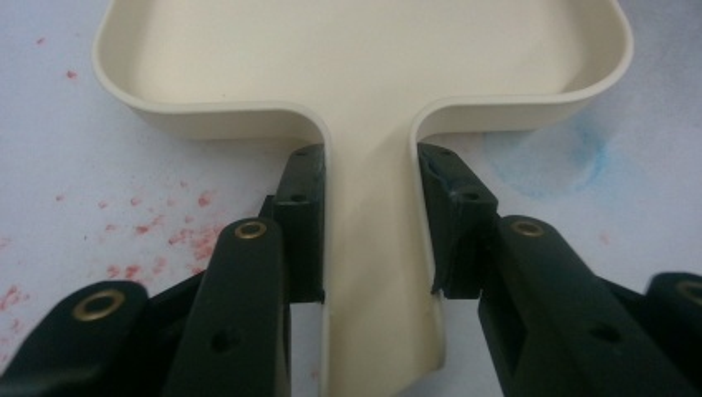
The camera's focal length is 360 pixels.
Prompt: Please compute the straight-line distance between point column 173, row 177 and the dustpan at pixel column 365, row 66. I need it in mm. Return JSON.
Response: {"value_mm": 84}

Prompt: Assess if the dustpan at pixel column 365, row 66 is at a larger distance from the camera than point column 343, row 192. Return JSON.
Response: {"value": true}

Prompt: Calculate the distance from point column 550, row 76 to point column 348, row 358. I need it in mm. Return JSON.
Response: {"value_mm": 120}

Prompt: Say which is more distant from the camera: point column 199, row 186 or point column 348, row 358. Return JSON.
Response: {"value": "point column 199, row 186"}

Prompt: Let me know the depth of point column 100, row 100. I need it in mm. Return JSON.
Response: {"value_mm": 145}

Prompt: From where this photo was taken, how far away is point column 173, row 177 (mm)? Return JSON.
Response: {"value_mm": 136}

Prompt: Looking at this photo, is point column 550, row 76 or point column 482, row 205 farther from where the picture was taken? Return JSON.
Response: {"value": "point column 550, row 76"}

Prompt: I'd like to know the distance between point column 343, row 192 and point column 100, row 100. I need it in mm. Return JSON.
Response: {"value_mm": 113}

